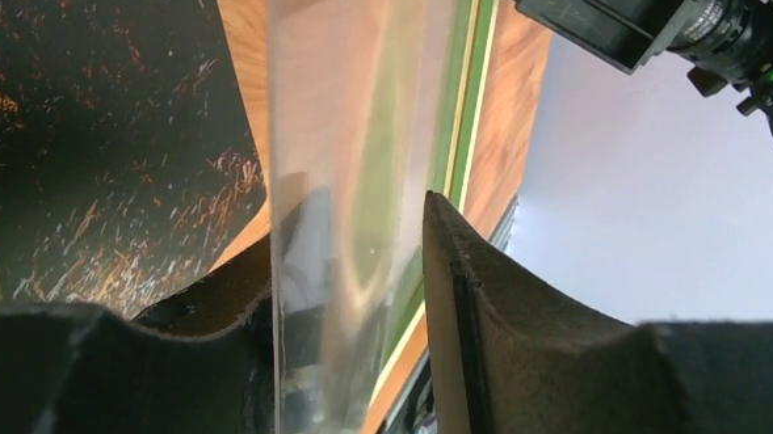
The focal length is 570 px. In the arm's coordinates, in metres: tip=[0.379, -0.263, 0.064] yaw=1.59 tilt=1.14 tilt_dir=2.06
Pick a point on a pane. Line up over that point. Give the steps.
Pane: pixel (365, 79)
Where the gripper would land: (225, 158)
Error right in the picture ≈ 0.097 m
Error up in the picture ≈ -0.009 m (measured in the arm's xy plane; from this camera angle, the point appears above the landing spot)
Picture right, in the arm's axes = (cos(yaw), sin(yaw)) = (cos(1.59), sin(1.59)) = (-0.019, 1.000)
Picture up, in the arm's axes = (-sin(yaw), cos(yaw)) = (-1.000, -0.019)
Move = error right · picture right + error up · picture up = 0.097 · (-0.019, 1.000) + (-0.009) · (-1.000, -0.019) = (0.007, 0.097) m
New position = tip + move = (0.379, -0.263) + (0.007, 0.097) = (0.386, -0.166) m
Length of the move = √(0.007² + 0.097²) = 0.097 m
Lined up to begin with (within 0.02 m)? 0.097 ≥ 0.02, so no
